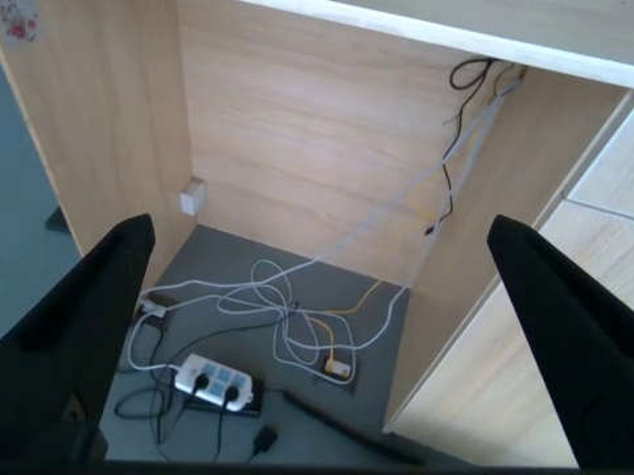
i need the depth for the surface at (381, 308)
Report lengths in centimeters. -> 128.5 centimeters
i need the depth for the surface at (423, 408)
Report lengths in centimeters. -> 91.6 centimeters
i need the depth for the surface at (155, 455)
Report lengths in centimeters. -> 97.0 centimeters
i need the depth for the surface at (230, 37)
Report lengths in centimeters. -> 94.2 centimeters
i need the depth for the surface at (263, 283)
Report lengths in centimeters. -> 129.3 centimeters
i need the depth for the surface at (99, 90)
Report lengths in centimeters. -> 77.1 centimeters
